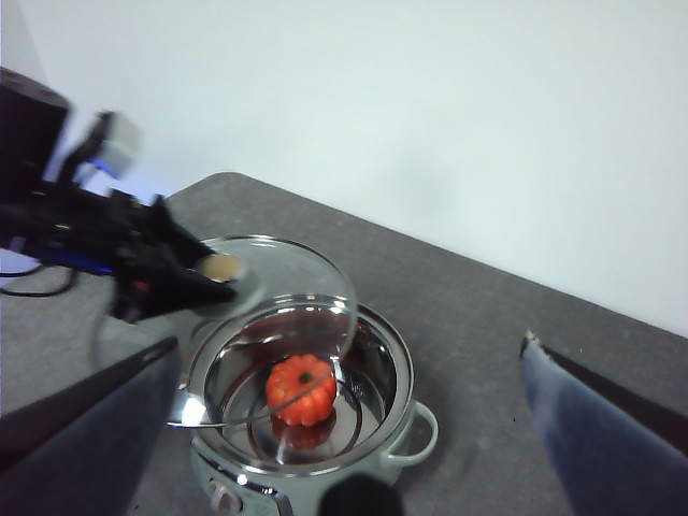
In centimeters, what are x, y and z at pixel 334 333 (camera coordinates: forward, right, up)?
(58.9, -2.2, -9.4)

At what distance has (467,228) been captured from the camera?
34.31 inches

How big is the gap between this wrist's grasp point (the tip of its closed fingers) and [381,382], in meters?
0.467

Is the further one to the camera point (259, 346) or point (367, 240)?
point (367, 240)

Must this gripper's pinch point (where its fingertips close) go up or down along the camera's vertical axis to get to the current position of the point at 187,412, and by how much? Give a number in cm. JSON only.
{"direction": "down", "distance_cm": 12.8}

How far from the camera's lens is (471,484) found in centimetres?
56.0

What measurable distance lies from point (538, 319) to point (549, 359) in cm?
70.4

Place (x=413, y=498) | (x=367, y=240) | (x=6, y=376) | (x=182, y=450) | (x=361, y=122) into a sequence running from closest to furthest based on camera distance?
1. (x=413, y=498)
2. (x=182, y=450)
3. (x=6, y=376)
4. (x=361, y=122)
5. (x=367, y=240)

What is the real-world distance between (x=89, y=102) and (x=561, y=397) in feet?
4.826

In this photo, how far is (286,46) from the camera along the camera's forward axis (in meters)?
0.869

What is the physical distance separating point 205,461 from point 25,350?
1.366 ft

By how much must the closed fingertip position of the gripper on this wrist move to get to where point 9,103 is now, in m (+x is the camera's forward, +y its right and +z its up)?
(0.159, -0.208, 0.118)

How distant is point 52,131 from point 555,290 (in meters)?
0.755

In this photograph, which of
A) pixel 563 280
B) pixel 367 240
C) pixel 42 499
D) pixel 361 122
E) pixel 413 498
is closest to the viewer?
pixel 42 499

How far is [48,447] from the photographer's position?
0.078 metres

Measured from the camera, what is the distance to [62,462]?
0.269ft

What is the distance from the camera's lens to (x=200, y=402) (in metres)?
0.493

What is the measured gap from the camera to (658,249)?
708 millimetres

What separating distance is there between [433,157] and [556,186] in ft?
0.670

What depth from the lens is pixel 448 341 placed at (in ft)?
2.403

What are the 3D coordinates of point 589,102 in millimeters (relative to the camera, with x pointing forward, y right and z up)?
(655, 319, 207)

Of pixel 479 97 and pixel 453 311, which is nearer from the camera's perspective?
pixel 479 97

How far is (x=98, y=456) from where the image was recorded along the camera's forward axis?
0.302 feet

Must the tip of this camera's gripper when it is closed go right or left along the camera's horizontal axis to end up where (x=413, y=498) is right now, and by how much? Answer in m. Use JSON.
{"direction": "right", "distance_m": 0.068}

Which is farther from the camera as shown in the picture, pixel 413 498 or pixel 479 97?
pixel 479 97

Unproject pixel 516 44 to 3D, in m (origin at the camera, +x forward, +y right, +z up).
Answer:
(0.666, 0.224, 0.290)

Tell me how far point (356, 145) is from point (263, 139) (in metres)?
0.231
